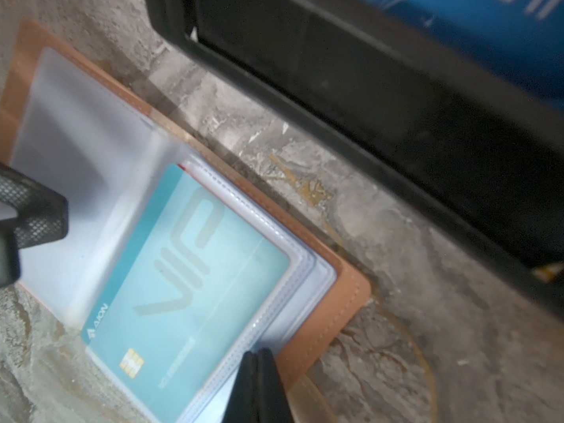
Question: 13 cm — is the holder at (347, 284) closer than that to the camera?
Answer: yes

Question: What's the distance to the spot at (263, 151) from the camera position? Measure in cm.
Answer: Roughly 9.7 cm.

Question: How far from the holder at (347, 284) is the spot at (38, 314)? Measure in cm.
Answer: Roughly 15.9 cm in a straight line.

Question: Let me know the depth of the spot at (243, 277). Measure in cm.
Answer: It's about 9.2 cm away.

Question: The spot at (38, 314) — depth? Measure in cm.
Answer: Around 12.9 cm.

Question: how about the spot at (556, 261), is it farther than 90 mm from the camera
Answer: no

